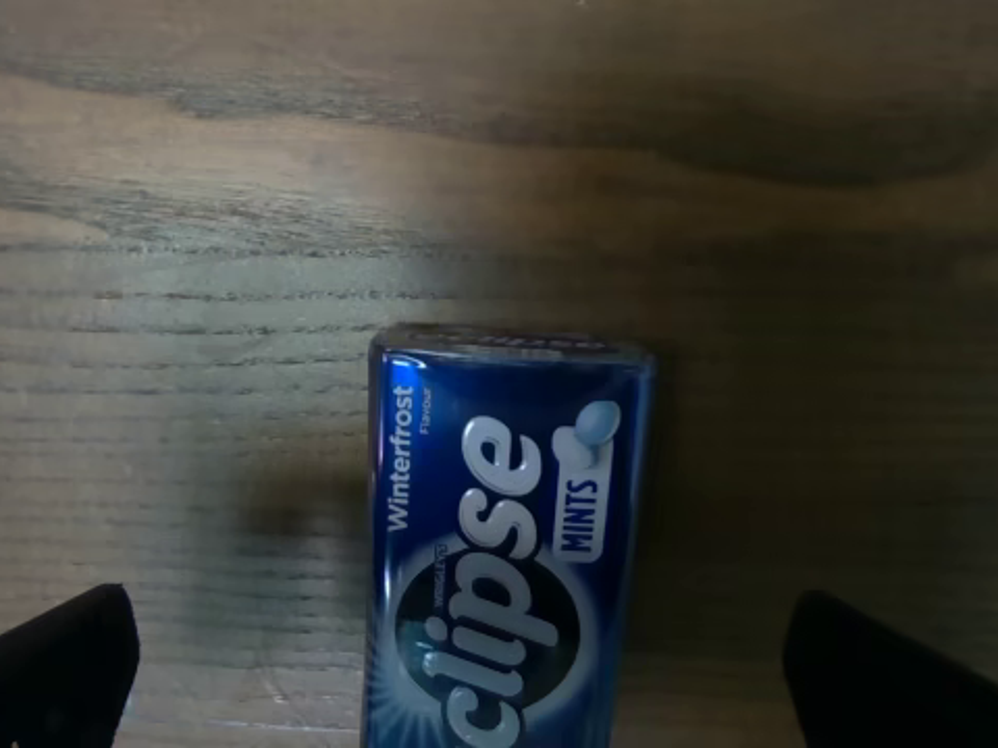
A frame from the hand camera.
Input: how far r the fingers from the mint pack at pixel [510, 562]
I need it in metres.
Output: 0.008 m.
